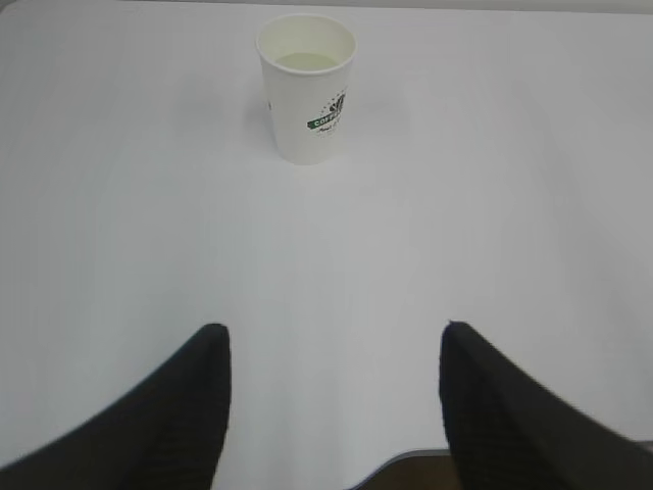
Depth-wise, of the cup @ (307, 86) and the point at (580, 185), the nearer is the cup @ (307, 86).
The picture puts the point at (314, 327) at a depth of thirty-eight centimetres.
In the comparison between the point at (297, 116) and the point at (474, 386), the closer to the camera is the point at (474, 386).
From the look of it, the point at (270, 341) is thirty-seven centimetres from the camera.
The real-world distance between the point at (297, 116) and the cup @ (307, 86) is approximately four centimetres.
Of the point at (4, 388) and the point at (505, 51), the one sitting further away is the point at (505, 51).
